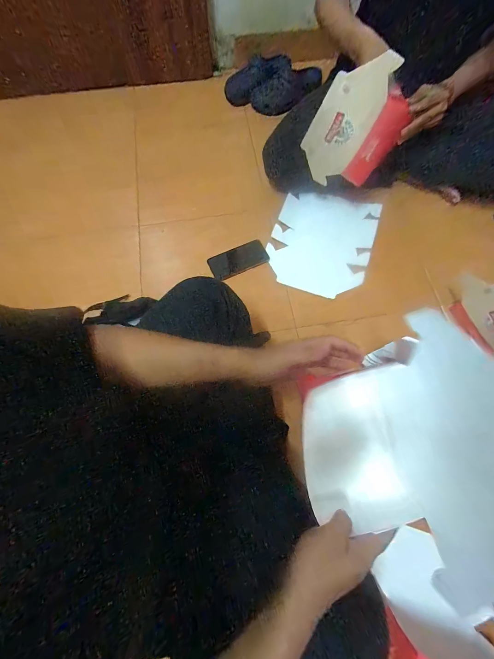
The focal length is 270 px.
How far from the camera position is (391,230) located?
911 millimetres

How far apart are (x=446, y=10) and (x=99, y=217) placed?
3.604ft

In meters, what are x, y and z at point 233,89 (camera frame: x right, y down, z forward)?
(-0.051, -0.894, 1.006)

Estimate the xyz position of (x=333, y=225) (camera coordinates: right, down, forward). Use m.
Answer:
(0.261, -0.314, 0.813)

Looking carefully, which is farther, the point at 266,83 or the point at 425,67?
the point at 266,83

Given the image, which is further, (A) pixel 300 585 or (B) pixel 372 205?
(B) pixel 372 205

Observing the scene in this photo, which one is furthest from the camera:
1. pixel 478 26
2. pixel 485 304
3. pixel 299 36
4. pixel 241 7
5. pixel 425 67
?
pixel 299 36

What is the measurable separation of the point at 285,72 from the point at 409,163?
53.5cm

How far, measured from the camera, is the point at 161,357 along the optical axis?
0.36m

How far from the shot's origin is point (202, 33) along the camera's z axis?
890 mm

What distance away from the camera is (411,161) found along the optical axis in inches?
33.12

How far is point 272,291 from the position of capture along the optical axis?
0.75m

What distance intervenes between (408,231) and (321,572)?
0.97 m

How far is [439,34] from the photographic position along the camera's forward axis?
712mm

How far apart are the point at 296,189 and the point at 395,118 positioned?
0.973ft

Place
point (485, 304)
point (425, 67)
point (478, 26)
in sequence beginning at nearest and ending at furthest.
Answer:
point (485, 304), point (478, 26), point (425, 67)

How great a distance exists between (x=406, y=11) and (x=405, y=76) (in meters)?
0.14

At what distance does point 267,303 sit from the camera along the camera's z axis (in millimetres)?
734

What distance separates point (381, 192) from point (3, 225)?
3.829 ft

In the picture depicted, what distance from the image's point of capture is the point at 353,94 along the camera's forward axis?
57.9cm

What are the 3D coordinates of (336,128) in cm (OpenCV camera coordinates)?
(21.0, -47.4, 63.8)

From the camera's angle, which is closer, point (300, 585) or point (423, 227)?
point (300, 585)

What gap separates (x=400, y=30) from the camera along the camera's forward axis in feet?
2.38
